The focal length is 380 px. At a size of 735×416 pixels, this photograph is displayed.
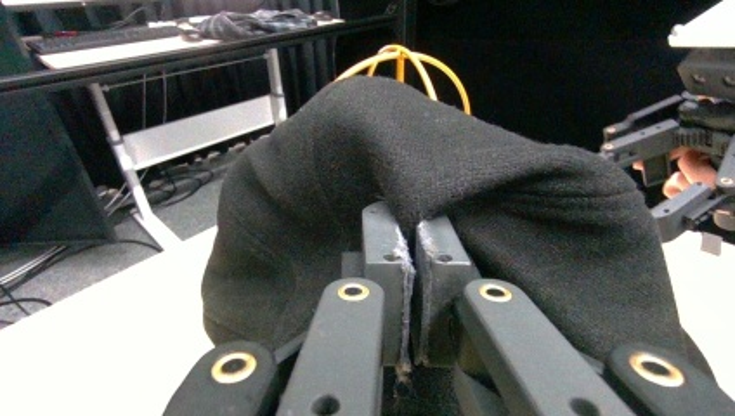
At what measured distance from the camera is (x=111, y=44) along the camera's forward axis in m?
1.15

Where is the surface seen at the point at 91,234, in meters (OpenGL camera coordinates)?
(-0.994, -0.095, -1.340)

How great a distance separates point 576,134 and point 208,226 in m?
1.51

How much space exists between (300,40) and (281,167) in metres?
1.26

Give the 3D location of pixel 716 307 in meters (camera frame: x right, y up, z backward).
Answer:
(0.374, -0.106, -0.400)

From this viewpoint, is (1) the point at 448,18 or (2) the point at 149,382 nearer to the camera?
(2) the point at 149,382

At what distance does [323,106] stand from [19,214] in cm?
165.6

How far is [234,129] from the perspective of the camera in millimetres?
1818

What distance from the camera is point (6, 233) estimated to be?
1.33 m

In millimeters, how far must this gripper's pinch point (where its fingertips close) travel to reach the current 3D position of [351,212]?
26

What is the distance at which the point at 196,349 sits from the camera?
0.37 meters

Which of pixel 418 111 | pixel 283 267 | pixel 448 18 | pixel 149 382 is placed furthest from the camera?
pixel 448 18

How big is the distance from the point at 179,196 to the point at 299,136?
75.57 inches

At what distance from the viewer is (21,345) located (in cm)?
37.4

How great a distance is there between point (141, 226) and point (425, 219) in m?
1.84

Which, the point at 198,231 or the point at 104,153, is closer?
the point at 198,231

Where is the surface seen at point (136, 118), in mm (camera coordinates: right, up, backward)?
(-1073, 416, -1732)

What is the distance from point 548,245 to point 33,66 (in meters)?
1.35

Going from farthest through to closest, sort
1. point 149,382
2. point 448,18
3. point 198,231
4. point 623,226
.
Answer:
1. point 198,231
2. point 448,18
3. point 149,382
4. point 623,226

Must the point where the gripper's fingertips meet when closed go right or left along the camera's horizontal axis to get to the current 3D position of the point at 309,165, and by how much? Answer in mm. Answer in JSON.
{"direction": "left", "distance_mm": 30}

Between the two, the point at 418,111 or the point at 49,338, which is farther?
the point at 49,338

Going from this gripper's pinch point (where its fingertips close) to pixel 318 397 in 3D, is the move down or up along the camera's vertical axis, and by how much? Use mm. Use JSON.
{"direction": "down", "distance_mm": 17}

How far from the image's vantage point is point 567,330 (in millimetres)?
87

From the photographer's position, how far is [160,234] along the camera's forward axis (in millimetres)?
1520

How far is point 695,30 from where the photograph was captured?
0.801 ft

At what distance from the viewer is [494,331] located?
0.06 metres

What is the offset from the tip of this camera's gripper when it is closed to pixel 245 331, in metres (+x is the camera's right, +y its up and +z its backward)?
(-0.062, -0.046, -0.048)
